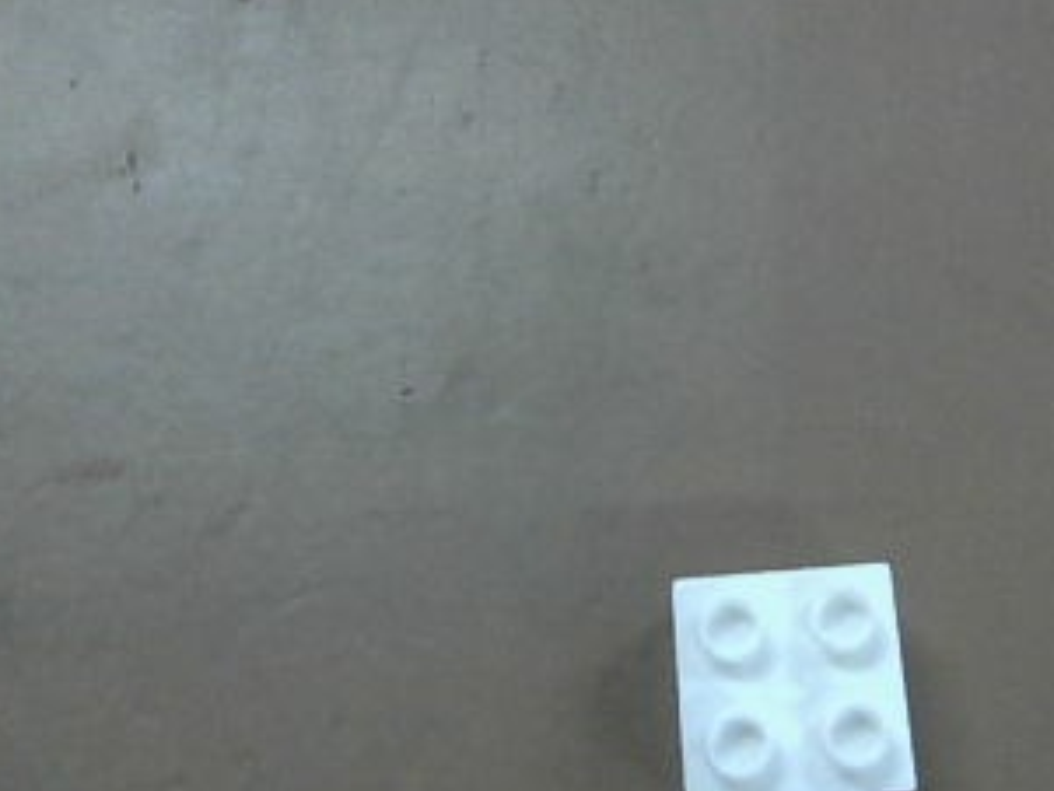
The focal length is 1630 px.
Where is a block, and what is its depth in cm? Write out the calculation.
Position in the image: (786, 656)
Edge pixels: (680, 703), (903, 683)
Apparent span = √((903 - 680)² + (703 - 683)²) = 224 px
Actual span ≈ 3.1 cm
Depth = focal length × actual span / apparent span = 1630 × 3.1 / 224 = 22.6 cm
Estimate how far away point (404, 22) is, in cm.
29.3
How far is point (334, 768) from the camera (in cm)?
24.1
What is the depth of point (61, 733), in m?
0.243
